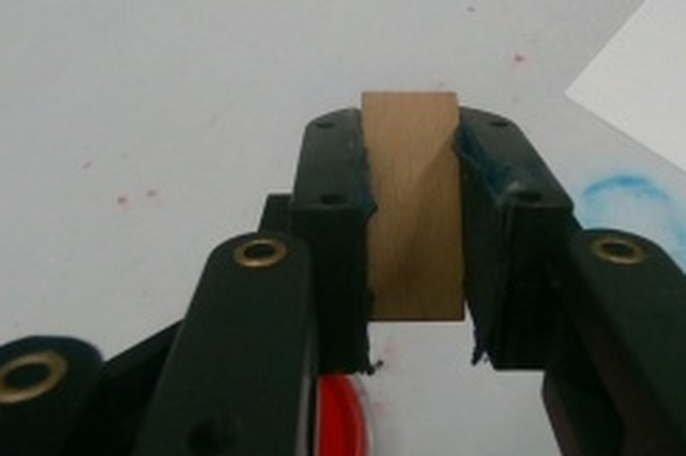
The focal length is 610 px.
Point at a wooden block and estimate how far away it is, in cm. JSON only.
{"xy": [410, 118], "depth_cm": 10.4}
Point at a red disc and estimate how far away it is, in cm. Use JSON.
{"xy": [343, 446], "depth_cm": 18.0}
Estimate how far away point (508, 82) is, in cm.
24.3
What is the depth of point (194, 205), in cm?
23.3
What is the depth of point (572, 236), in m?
0.081
